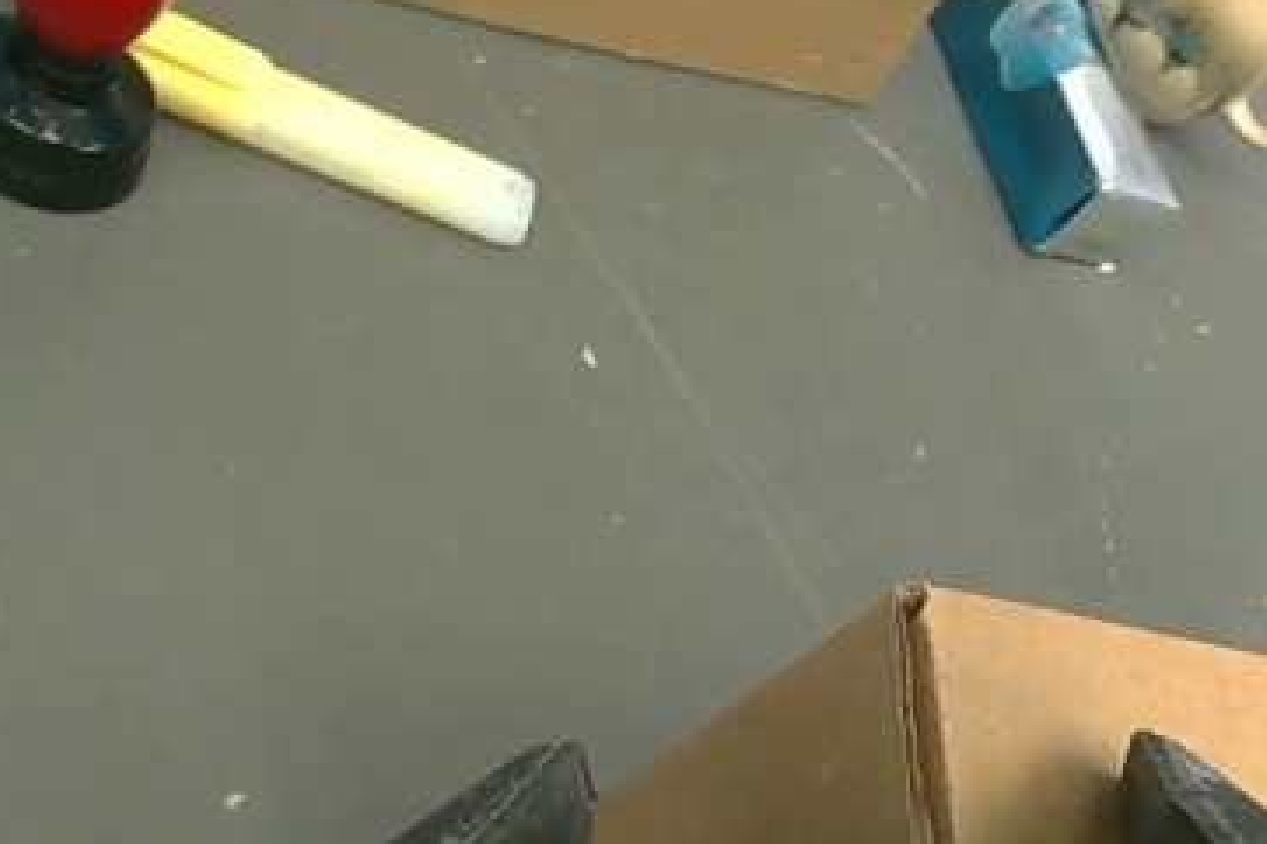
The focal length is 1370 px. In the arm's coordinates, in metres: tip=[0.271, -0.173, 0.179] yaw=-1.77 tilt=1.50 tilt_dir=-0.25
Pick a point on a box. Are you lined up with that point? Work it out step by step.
Box: at (1069, 148)
Spot straight below the gripper: (849, 773)
Offset right in the image ~ 0.169 m
Offset up in the image ~ 0.366 m
Image right, in the arm's axes = (cos(yaw), sin(yaw)) = (cos(-1.77), sin(-1.77)) = (-0.198, -0.980)
Image up, in the arm's axes = (-sin(yaw), cos(yaw)) = (0.980, -0.198)
Move = offset right * image right + offset up * image up = 0.169 * (-0.198, -0.980) + 0.366 * (0.980, -0.198) = (0.325, -0.238) m
New position = tip + move = (0.271, -0.173) + (0.325, -0.238) = (0.596, -0.411) m
Distance to move = sqrt(0.325**2 + (-0.238)**2) = 0.403 m
Lined up (within 0.02 m)? 0.403 >= 0.02, so no
